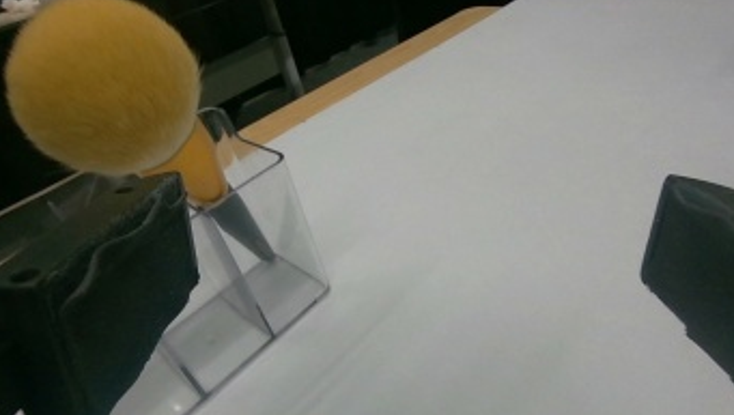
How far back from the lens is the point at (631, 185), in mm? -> 274 millimeters
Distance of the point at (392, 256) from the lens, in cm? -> 27.2 centimeters
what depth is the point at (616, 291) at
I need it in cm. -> 21.6 centimeters
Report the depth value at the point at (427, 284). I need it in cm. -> 24.7 centimeters
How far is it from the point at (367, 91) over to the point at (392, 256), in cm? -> 25.9 centimeters
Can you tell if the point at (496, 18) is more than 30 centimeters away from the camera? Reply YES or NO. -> YES
